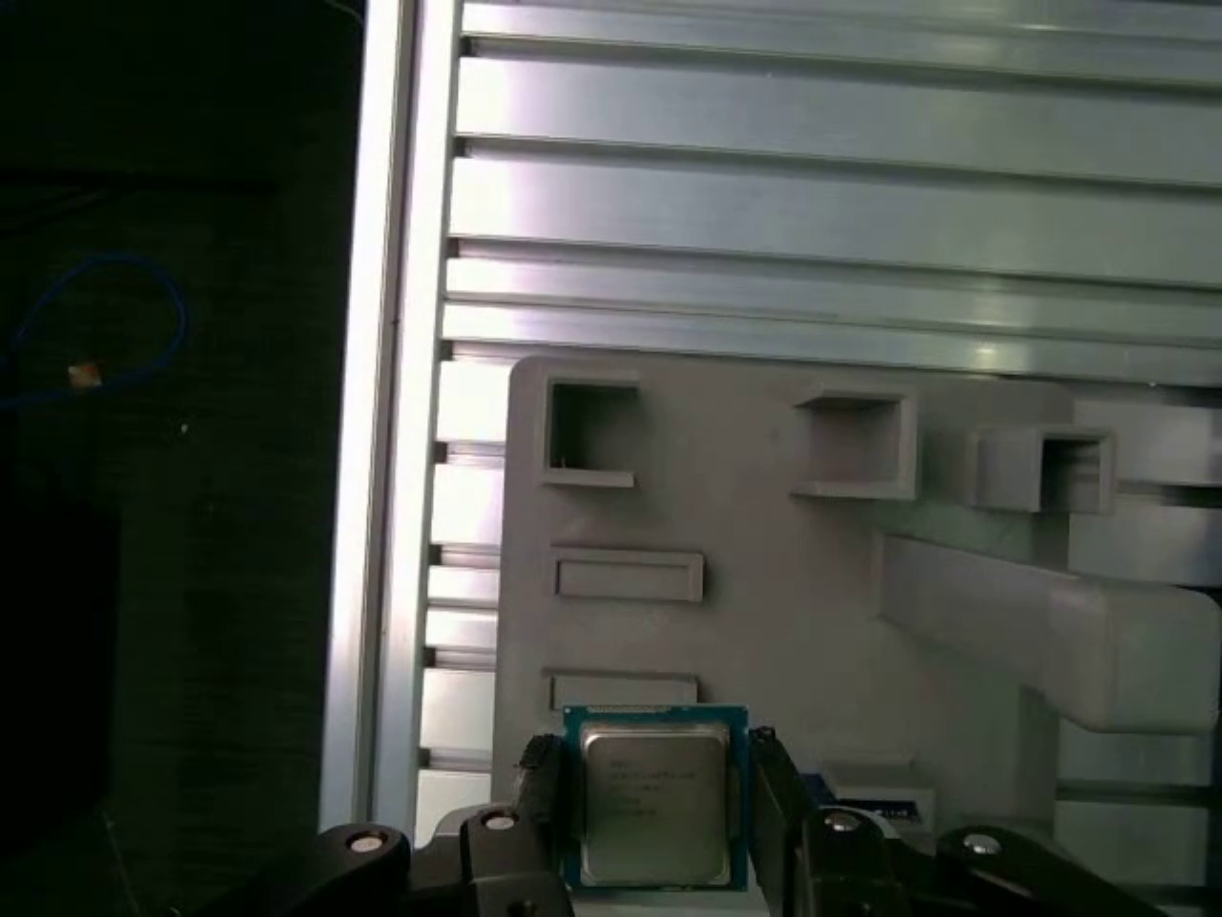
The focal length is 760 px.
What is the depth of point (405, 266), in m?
0.297
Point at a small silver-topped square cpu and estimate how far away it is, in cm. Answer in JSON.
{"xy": [655, 788], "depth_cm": 14.8}
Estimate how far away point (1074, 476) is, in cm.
26.5
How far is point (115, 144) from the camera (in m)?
1.140
